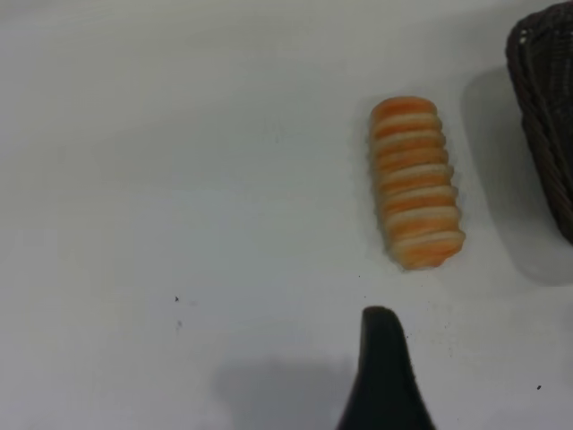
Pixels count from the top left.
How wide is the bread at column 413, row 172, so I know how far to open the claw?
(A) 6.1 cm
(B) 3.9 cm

(A) 6.1 cm

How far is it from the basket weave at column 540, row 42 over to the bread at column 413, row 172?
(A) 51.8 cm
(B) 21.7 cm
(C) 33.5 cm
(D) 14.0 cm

(D) 14.0 cm

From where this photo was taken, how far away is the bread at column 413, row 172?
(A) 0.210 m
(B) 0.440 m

(B) 0.440 m

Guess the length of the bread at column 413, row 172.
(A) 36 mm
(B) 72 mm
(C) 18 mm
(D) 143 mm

(D) 143 mm

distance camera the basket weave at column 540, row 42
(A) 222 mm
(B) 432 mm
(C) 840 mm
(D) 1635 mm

(B) 432 mm

